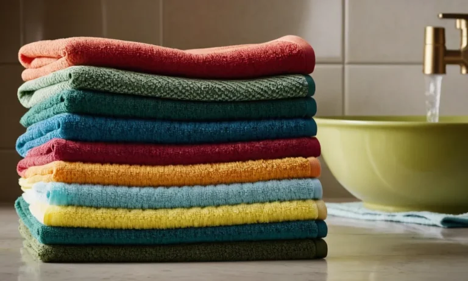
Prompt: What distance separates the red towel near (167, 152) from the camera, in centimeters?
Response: It's about 86 centimeters away.

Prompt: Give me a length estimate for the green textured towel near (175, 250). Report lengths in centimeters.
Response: 26 centimeters end to end.

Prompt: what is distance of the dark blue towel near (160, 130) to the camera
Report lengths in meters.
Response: Around 0.86 meters.

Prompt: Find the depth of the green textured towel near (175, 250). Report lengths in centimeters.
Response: It's 86 centimeters away.

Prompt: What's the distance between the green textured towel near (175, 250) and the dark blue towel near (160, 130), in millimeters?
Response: approx 107 millimeters

